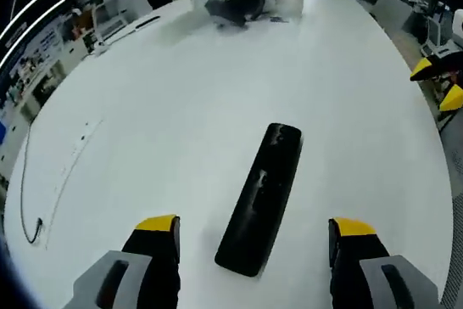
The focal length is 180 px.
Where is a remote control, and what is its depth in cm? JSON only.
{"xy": [263, 197], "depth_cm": 14.4}
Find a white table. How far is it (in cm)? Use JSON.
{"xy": [146, 132], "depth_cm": 20.5}
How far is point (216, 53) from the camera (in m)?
0.314
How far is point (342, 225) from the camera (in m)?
0.090
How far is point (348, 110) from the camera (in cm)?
21.9
